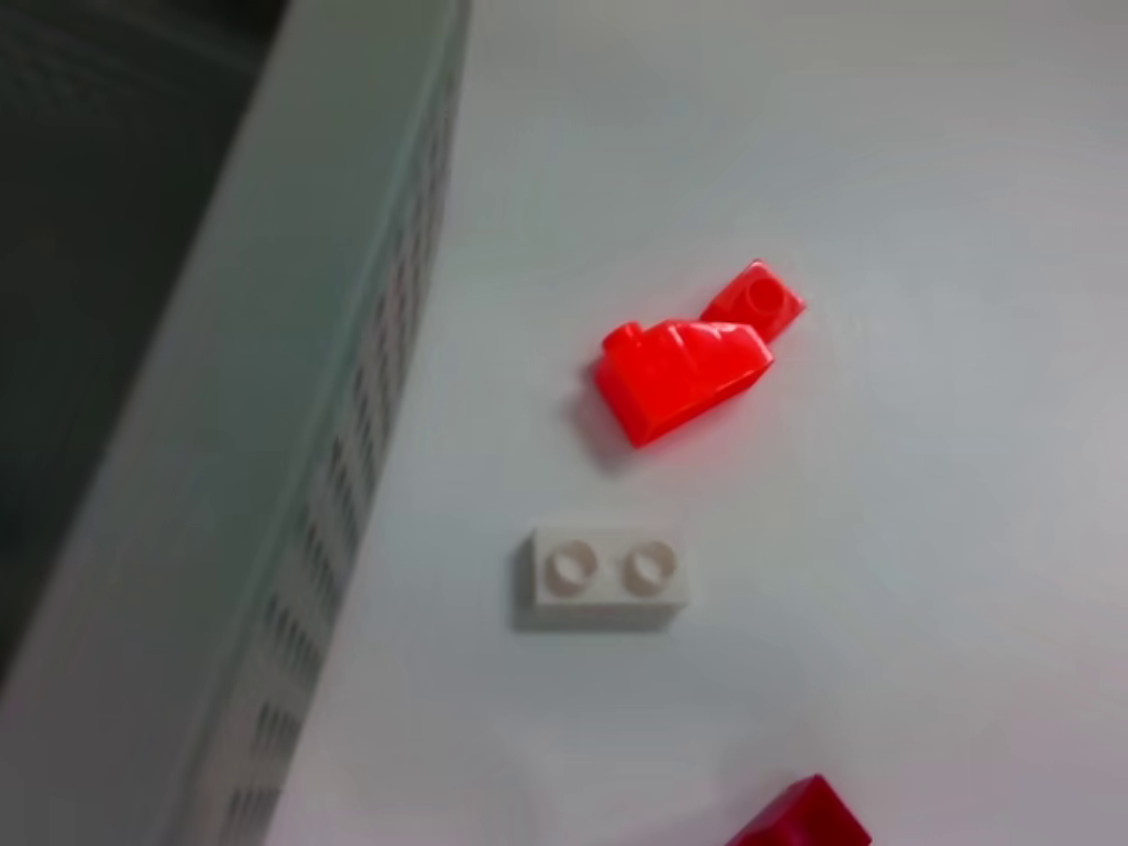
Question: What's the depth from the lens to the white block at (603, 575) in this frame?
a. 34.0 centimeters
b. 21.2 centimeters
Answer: b.

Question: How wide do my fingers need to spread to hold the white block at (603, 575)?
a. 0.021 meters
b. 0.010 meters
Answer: a.

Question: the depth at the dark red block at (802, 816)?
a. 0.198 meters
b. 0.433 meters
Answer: a.

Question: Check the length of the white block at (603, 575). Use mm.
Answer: 30 millimeters

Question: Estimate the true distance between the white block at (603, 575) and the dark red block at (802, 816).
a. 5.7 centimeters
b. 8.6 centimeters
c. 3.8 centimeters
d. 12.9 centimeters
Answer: a.

